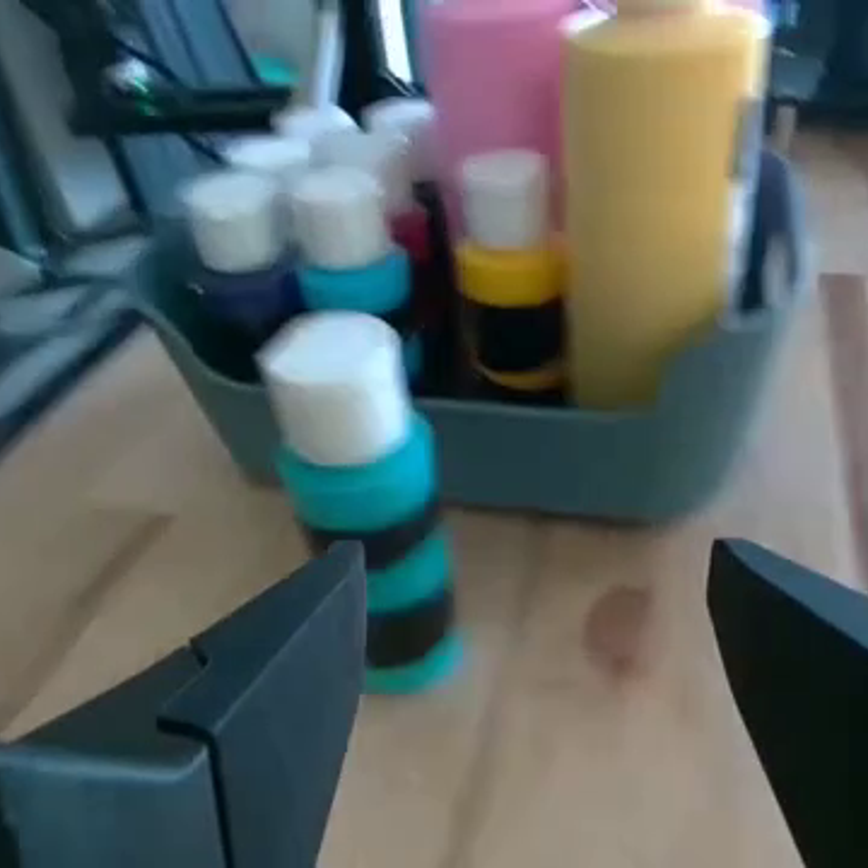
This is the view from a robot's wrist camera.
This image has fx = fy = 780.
Measuring each object's horizontal distance from the right edge of the image, which is farther, the yellow bottle at (664, 63) or the small turquoise paint bottle at (353, 276)? Return JSON.
Answer:
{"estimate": "the small turquoise paint bottle"}
If the robot clears objects from left to right in the image, which does it pick first, the small turquoise paint bottle at (353, 276) or the pink squeeze bottle at (493, 56)? Return JSON.
Answer:
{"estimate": "the small turquoise paint bottle"}
Stretching a string straight from the camera to each, which of the blue paint bottle at (358, 444) or the small turquoise paint bottle at (353, 276) needs less string? Return JSON.
Answer:
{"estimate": "the blue paint bottle"}
Suppose a half-photo thumbnail must exclude the yellow bottle at (664, 63). Which half, right or left, should it show? Return JSON.
Answer:
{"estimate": "left"}
Which side of the white cap at (331, 362), right or left from the camera's view, is nearer to the pink squeeze bottle at (493, 56) for a hand to reach in? Return JSON.
Answer:
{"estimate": "right"}
